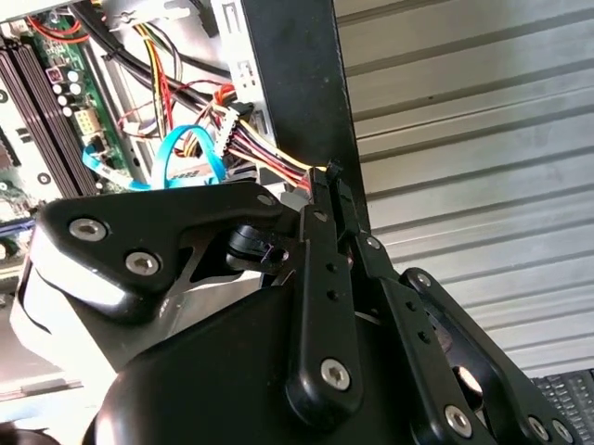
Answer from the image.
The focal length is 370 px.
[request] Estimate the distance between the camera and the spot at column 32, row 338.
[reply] Approx. 3.3 inches
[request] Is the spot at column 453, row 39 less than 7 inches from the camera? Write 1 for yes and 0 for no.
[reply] 0
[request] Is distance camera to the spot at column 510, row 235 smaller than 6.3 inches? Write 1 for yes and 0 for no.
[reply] 0
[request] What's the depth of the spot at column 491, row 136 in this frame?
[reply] Approx. 13.6 inches
